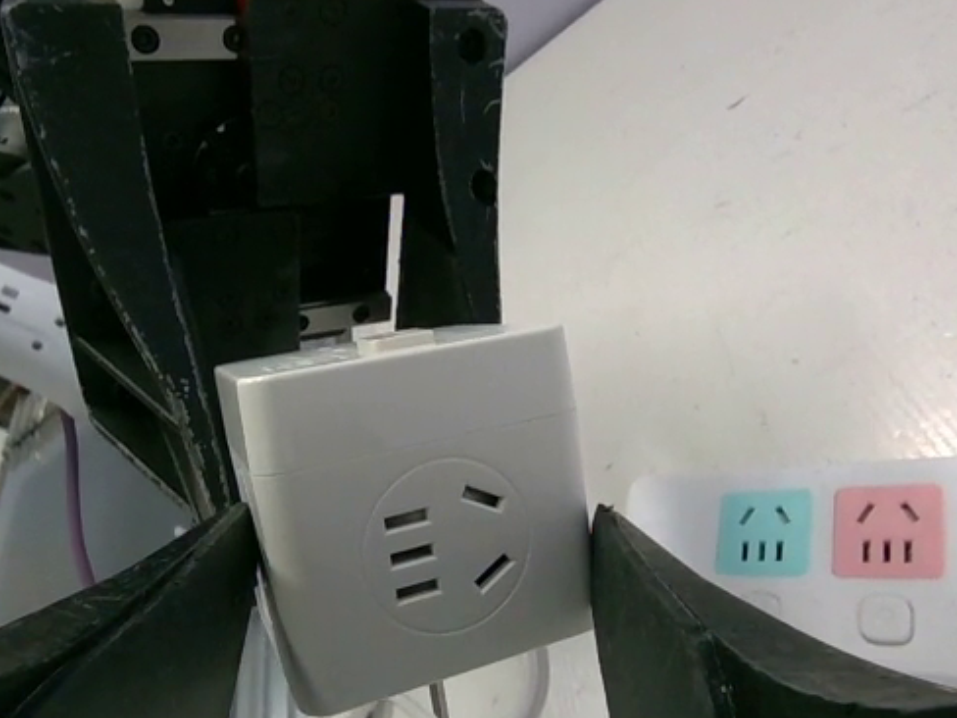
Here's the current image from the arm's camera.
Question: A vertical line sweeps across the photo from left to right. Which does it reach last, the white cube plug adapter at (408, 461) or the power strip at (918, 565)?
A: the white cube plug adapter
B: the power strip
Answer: B

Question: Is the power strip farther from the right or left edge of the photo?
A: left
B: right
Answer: A

